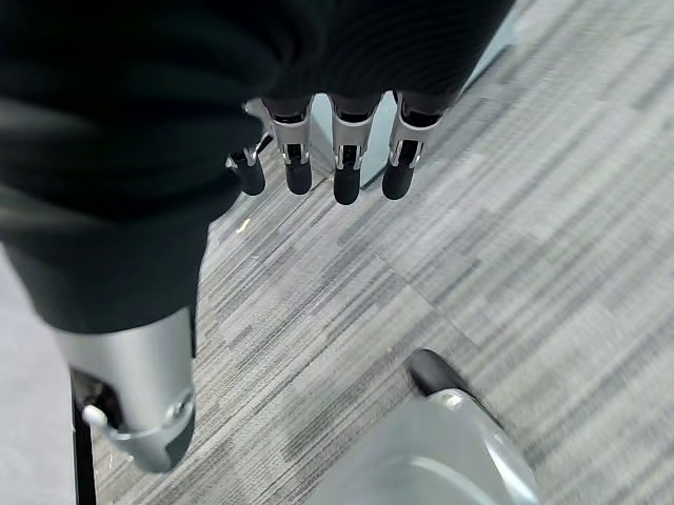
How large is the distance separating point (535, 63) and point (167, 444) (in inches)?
39.21

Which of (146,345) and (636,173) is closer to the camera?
(146,345)

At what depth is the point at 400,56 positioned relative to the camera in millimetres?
80

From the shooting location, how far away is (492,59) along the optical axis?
81.8cm

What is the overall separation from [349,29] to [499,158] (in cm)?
75.8

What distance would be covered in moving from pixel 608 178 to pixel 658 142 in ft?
0.34

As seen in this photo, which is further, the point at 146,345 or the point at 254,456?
the point at 254,456

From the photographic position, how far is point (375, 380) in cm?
64.8

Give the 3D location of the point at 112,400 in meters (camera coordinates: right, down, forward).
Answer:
(-0.043, 0.027, 0.069)

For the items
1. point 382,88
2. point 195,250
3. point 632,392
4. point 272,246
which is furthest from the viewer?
point 272,246

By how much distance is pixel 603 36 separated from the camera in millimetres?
703

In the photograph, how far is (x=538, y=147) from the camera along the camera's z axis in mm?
673

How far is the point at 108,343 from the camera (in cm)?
6.3

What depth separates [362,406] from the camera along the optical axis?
641 mm

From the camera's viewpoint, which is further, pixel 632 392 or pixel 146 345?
pixel 632 392

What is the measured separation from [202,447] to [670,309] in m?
0.92

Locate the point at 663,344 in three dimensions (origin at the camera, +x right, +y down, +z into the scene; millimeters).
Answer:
(491, 110, 466)

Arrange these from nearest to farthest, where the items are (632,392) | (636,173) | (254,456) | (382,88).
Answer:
1. (382,88)
2. (632,392)
3. (636,173)
4. (254,456)

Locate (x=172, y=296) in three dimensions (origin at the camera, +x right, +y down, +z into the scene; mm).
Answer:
(-30, 6, 68)

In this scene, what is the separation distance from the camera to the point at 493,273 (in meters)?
0.62

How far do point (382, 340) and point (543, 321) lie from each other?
27.8 centimetres

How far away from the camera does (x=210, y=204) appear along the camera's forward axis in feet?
0.21

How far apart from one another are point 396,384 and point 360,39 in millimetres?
631
